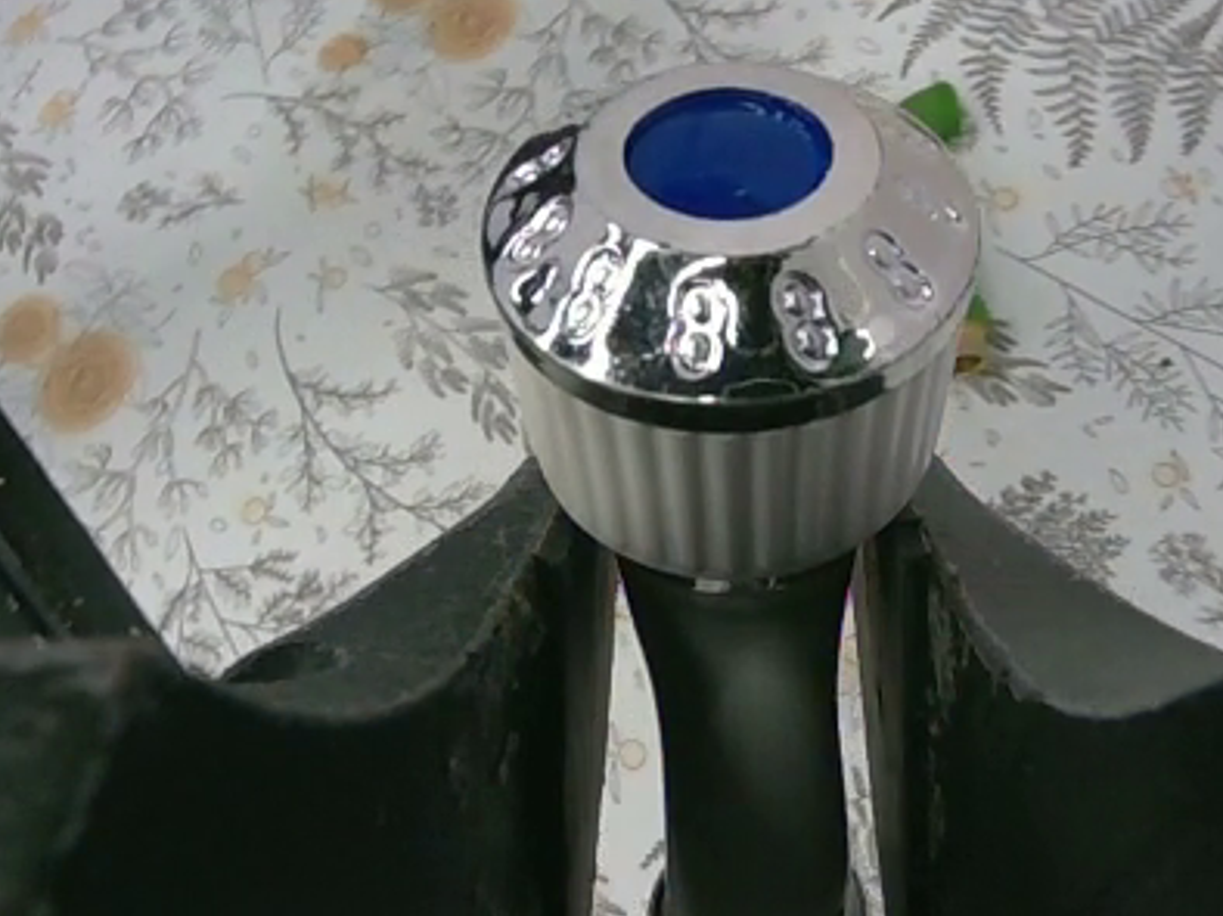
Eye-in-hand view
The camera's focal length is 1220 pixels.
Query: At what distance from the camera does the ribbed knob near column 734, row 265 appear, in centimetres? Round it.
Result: Roughly 8 centimeters.
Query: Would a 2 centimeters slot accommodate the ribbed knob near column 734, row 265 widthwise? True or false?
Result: False.
